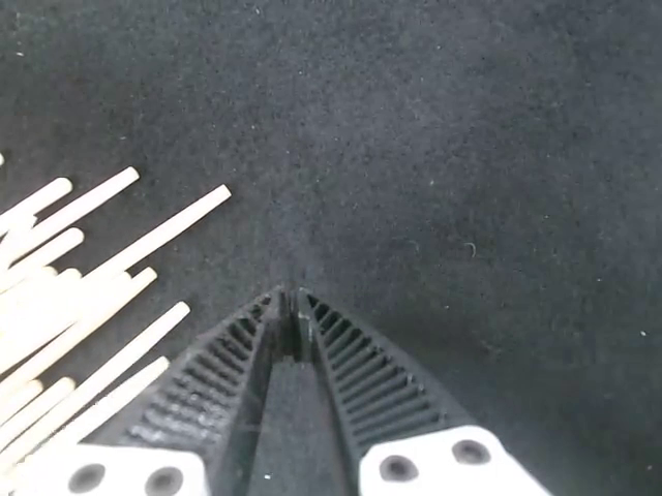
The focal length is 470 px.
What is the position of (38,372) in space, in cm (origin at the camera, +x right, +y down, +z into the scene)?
(-9.5, 4.4, 15.6)

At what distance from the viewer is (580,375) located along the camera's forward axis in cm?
14.2

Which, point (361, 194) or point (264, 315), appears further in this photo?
point (361, 194)

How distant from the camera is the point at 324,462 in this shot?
145 millimetres

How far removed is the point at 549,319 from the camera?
14.5 centimetres

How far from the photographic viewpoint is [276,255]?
0.509 feet

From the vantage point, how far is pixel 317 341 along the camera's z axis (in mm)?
108

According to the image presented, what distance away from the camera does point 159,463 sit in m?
0.07

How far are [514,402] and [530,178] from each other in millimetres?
70

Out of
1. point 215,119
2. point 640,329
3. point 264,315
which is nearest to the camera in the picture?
point 264,315

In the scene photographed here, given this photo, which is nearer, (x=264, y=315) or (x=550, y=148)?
(x=264, y=315)

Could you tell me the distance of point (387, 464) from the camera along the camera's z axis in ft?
0.25

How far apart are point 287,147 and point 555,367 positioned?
4.33 inches

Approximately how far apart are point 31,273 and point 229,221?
2.73 inches

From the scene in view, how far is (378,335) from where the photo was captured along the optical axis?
0.11 m

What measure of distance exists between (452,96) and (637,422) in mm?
115

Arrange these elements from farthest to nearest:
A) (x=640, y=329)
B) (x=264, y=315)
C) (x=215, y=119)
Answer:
(x=215, y=119) → (x=640, y=329) → (x=264, y=315)

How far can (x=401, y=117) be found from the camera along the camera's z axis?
0.16 metres

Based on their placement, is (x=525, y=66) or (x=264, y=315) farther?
(x=525, y=66)

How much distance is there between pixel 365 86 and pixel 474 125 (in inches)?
1.52

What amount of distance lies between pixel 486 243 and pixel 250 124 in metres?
0.09

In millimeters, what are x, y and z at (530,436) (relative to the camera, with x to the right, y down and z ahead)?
(61, 58, 141)

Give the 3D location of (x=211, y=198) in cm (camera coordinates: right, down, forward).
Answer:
(-3.9, -1.4, 15.9)
